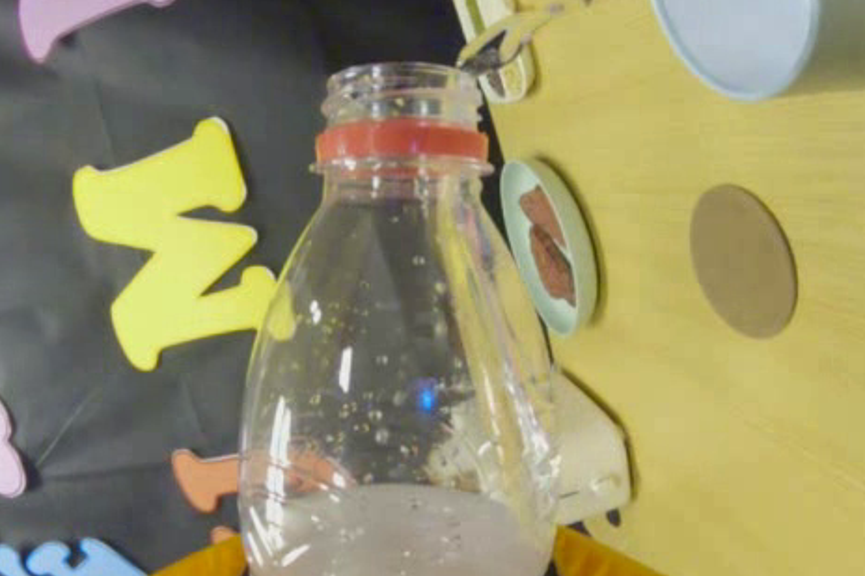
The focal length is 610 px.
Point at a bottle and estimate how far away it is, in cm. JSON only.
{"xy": [399, 457], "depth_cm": 9.3}
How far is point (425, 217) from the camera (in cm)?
10.1
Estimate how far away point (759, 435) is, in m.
0.351
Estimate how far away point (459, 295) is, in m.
0.099
